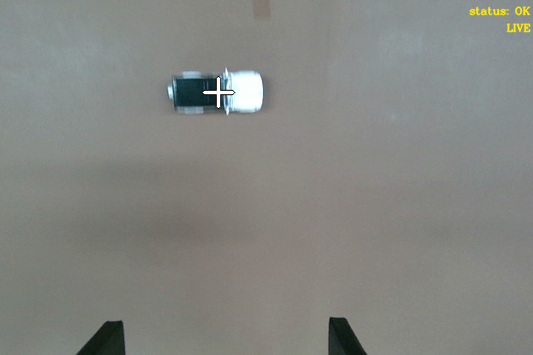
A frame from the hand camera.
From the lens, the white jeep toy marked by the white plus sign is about 48.4cm away.
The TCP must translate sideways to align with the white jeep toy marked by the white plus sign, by 3.5cm to the left.
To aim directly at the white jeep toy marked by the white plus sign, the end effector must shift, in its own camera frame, up.
